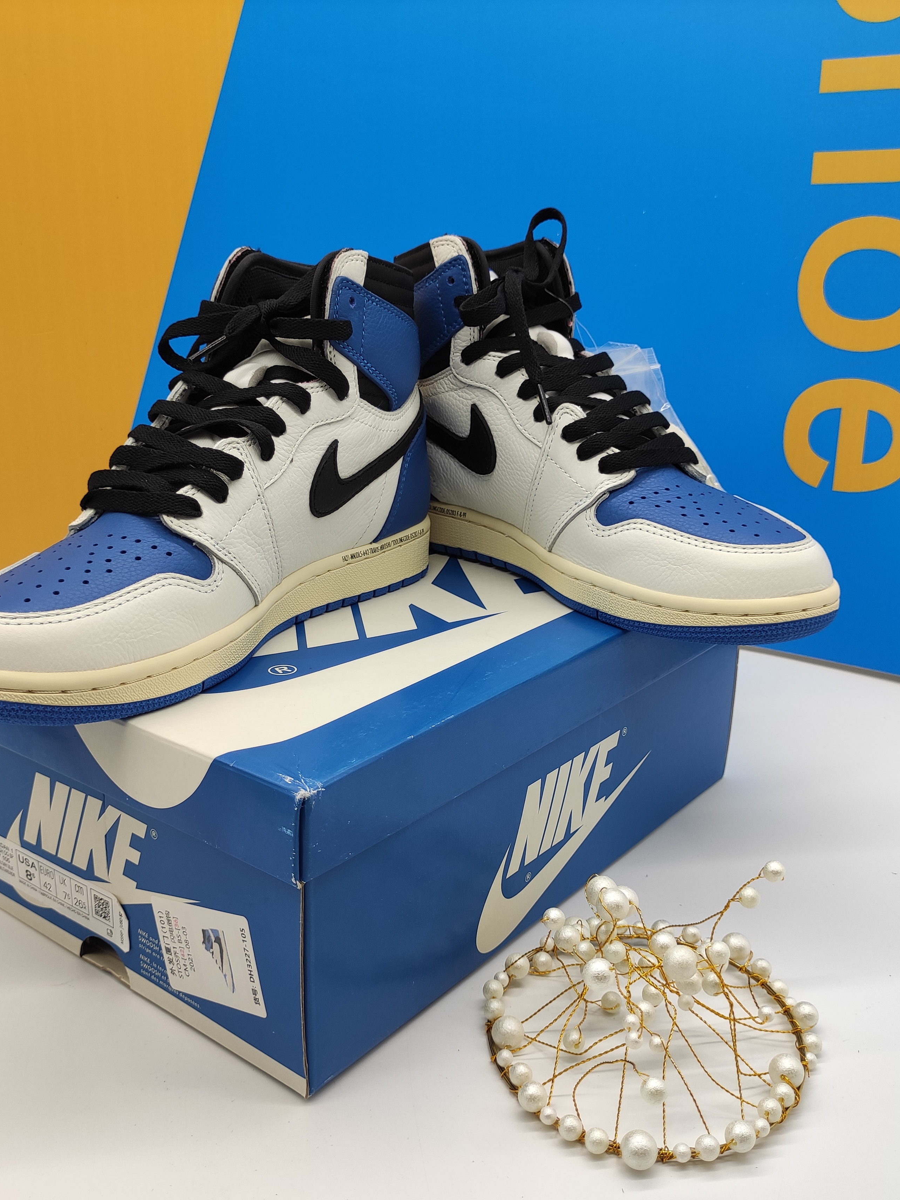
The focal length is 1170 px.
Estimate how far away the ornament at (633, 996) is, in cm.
44.4
